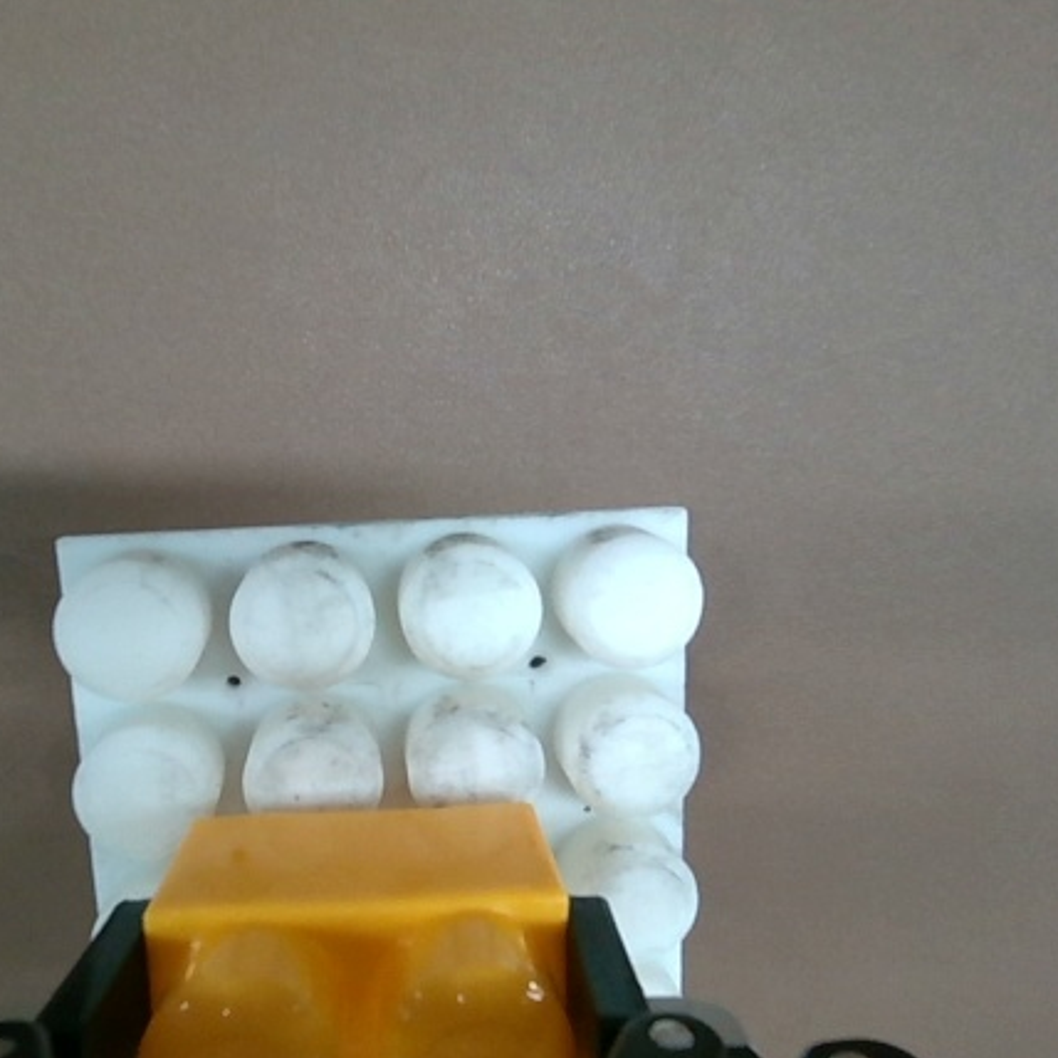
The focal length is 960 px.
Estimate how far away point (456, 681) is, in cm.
20.2
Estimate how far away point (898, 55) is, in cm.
19.1
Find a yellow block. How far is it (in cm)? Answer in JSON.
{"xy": [381, 947], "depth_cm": 13.8}
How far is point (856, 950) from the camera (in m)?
0.228
